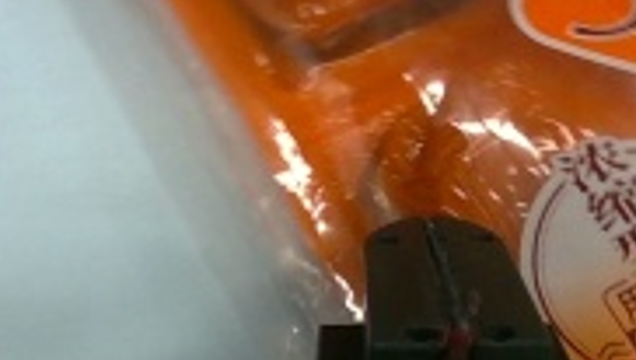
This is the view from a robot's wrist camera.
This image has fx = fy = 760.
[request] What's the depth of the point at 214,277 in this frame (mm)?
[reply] Roughly 113 millimetres.
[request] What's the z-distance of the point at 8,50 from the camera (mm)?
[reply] Approximately 143 millimetres.
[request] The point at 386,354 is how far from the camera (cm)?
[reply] 7.4 centimetres or so.
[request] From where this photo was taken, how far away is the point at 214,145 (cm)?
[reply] About 11.6 centimetres.
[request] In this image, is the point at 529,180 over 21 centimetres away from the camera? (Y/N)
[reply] N
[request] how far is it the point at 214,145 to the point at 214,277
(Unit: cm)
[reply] They're about 2.0 centimetres apart.
